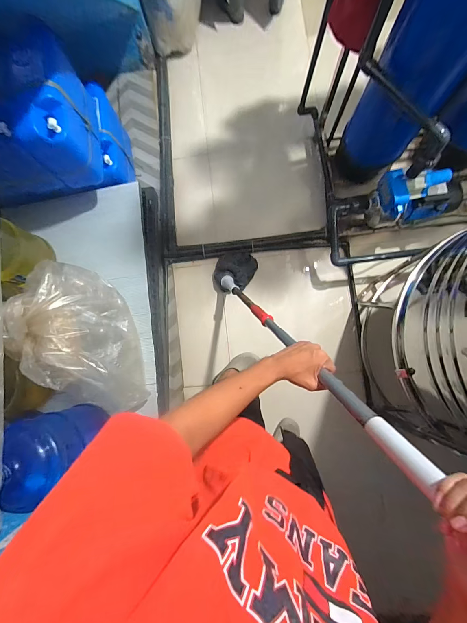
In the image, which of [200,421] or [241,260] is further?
[241,260]

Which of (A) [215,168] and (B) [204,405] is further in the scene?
(A) [215,168]

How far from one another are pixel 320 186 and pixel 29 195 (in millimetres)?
1419

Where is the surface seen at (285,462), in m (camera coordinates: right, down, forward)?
(0.082, 0.241, 0.456)

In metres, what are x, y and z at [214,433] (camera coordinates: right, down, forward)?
(-0.028, 0.177, 0.410)

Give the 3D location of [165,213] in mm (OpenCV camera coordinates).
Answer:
(-358, -511, 1491)

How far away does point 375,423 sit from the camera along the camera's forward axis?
38.2cm

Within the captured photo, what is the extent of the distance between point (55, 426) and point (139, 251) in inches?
30.31

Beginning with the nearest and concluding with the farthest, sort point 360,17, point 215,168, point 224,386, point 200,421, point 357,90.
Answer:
point 200,421 < point 224,386 < point 360,17 < point 357,90 < point 215,168

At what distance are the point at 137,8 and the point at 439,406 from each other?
210.3 centimetres

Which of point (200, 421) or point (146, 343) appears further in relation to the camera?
point (146, 343)

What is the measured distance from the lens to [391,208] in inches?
44.63

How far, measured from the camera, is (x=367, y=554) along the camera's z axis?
1506 mm

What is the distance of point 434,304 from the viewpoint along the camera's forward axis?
80.8cm

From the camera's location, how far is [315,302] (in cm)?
147.2

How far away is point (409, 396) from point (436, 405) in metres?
0.104

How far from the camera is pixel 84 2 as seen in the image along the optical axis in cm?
123.7

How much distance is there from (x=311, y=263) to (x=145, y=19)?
148.0cm

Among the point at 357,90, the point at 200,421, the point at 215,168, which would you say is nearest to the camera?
the point at 200,421

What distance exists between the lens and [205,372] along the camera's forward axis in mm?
1404

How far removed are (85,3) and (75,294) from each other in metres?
1.290

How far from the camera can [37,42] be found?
0.981 m

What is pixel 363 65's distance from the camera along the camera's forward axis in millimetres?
933
